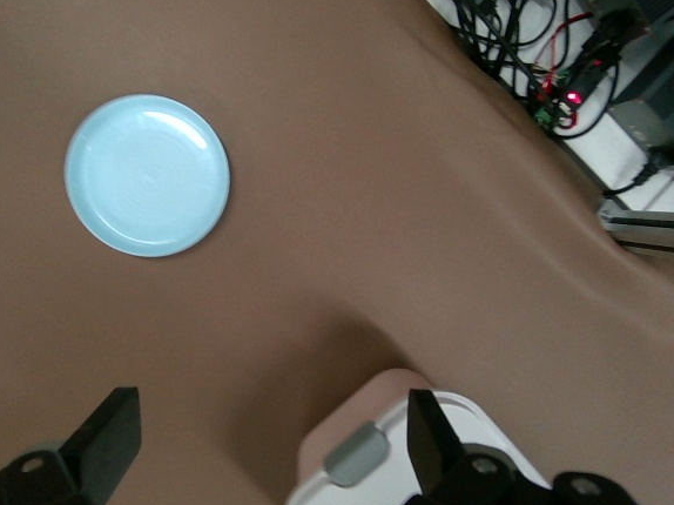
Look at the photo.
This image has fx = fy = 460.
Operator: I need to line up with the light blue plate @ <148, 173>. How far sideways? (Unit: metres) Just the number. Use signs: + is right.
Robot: -0.172
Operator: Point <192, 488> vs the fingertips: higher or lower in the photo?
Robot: lower
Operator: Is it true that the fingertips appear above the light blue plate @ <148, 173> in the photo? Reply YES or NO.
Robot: NO
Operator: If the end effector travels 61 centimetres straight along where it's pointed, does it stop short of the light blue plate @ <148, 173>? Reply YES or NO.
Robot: NO
